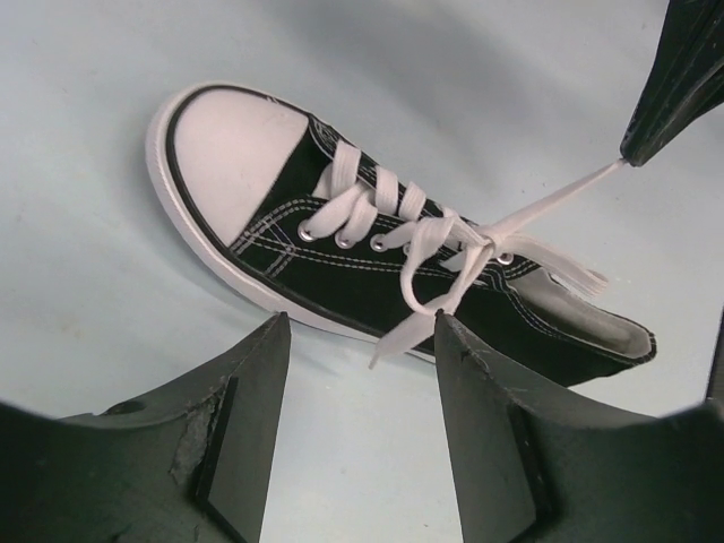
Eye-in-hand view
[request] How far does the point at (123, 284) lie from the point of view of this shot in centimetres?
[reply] 19.9 centimeters
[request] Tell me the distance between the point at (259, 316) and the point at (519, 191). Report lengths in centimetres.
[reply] 18.6 centimeters
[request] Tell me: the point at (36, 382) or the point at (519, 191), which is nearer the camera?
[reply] The point at (36, 382)
